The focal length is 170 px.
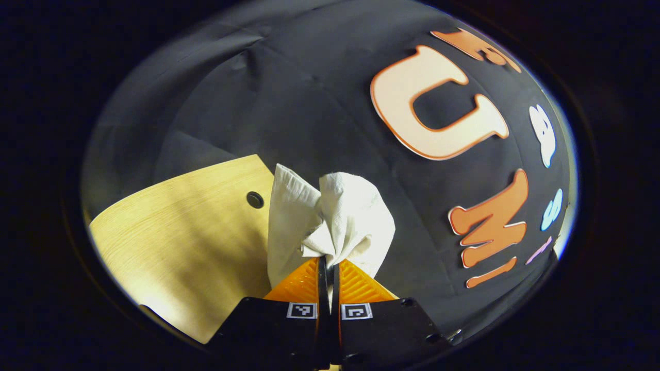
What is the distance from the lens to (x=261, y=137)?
1.611 ft

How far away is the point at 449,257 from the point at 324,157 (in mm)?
559

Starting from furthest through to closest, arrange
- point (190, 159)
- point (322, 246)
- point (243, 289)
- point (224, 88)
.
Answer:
point (190, 159)
point (224, 88)
point (243, 289)
point (322, 246)

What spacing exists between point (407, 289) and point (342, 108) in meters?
0.829

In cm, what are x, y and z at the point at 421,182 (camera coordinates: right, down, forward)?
(22.4, -2.1, 36.0)

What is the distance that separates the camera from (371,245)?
0.421ft

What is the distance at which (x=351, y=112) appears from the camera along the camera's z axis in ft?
1.214

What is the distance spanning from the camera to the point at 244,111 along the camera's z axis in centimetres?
40.9

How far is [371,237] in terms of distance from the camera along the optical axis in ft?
0.421

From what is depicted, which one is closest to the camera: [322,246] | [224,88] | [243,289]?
[322,246]

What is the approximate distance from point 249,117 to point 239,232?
0.388 metres

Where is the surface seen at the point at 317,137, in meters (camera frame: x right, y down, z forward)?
(-0.033, -0.166, 0.441)

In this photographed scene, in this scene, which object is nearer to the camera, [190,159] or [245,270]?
[245,270]

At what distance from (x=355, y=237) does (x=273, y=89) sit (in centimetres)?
47.9

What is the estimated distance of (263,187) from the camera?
1.716 ft

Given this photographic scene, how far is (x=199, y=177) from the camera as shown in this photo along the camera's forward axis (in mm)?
332

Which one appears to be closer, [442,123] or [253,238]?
[442,123]

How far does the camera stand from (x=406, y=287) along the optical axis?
549mm

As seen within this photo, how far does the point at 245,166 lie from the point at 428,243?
0.657 metres

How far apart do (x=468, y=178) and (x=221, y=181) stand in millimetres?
643

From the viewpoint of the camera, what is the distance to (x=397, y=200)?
410mm

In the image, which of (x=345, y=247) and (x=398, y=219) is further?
(x=398, y=219)

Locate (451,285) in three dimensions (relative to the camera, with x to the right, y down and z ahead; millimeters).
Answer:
(527, 467, 446)
